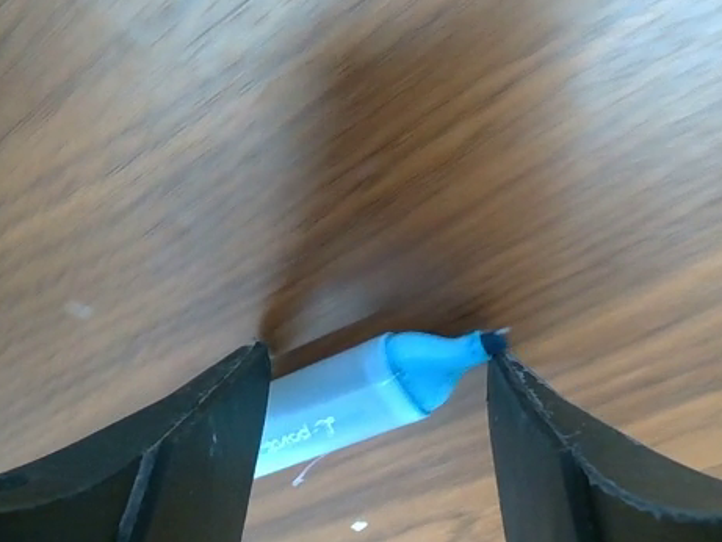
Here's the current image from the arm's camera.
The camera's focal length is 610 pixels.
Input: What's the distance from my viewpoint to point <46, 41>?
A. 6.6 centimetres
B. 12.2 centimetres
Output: B. 12.2 centimetres
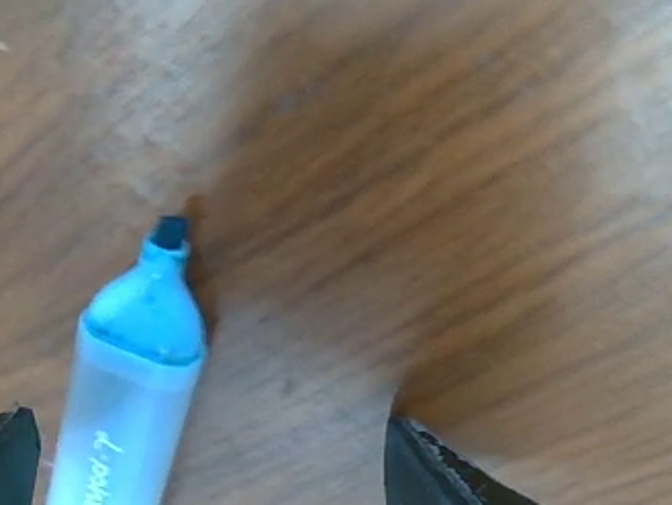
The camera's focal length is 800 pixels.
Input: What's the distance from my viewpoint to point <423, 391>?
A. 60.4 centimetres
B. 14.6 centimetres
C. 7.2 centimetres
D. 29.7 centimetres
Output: B. 14.6 centimetres
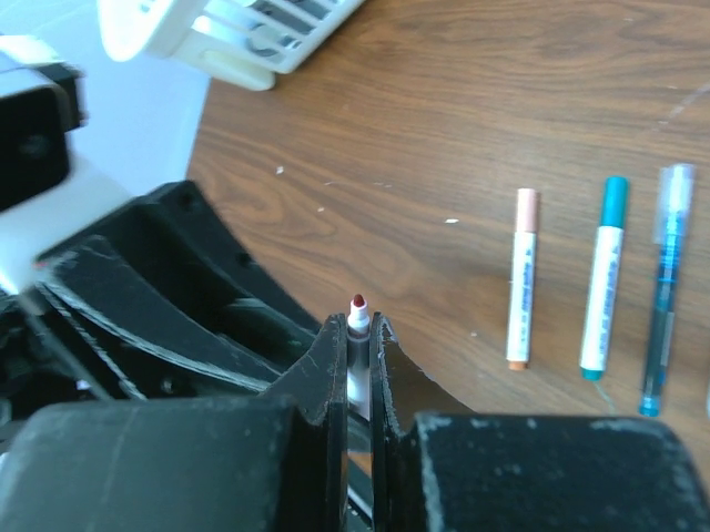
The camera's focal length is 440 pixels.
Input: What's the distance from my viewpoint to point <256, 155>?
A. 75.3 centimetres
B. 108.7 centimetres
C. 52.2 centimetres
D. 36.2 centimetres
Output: C. 52.2 centimetres
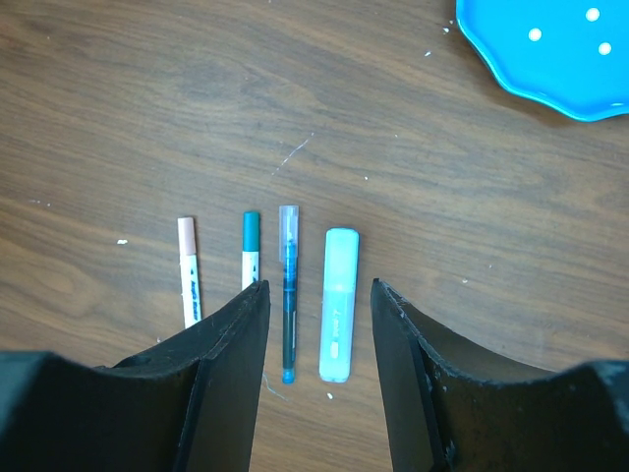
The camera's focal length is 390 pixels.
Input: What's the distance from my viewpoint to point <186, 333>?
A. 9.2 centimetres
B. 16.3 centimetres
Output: A. 9.2 centimetres
